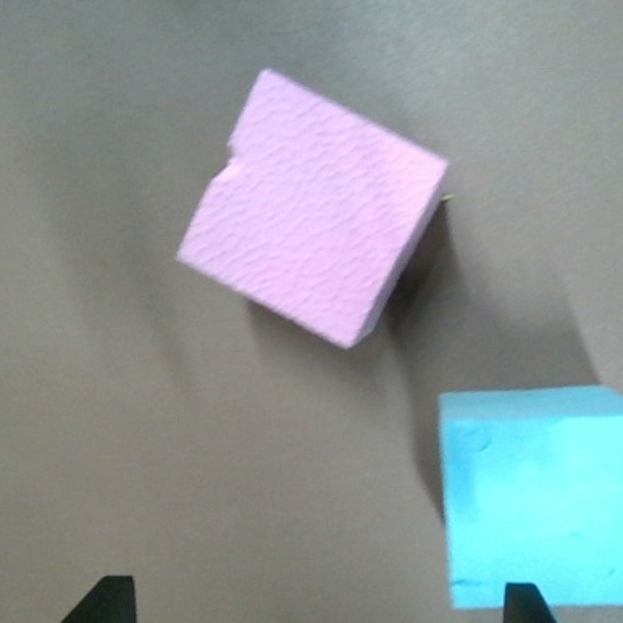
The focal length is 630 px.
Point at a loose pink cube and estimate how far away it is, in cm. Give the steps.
Location: (312, 205)
Edge pixels: (263, 305), (360, 116)
Size in the image = sqrt((360 - 263)**2 + (305 - 116)**2) = 212 px
Physical size ~ 6.0 cm
Distance from the camera = focal length * physical size / size in the image = 630 * 6.0 / 212 = 17.8 cm
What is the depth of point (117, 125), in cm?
24.7
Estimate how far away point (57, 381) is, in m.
0.264
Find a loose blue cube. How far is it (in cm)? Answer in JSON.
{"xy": [549, 493], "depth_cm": 18.4}
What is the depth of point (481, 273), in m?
0.236
